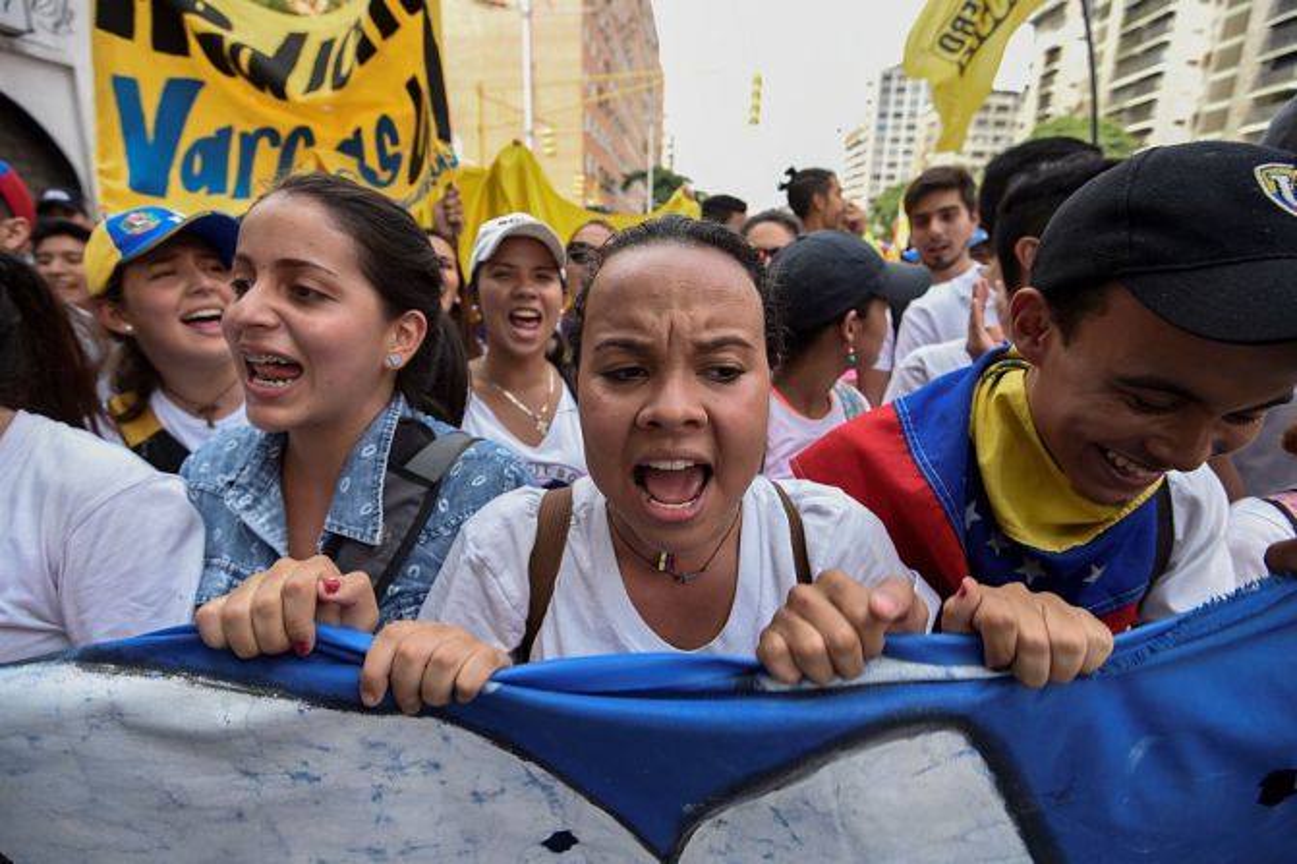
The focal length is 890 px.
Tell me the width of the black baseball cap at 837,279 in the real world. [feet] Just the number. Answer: 0.5
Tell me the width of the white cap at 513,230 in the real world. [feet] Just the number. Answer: 0.5
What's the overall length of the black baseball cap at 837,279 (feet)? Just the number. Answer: 0.9
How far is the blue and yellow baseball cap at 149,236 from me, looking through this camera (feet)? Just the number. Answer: 4.1
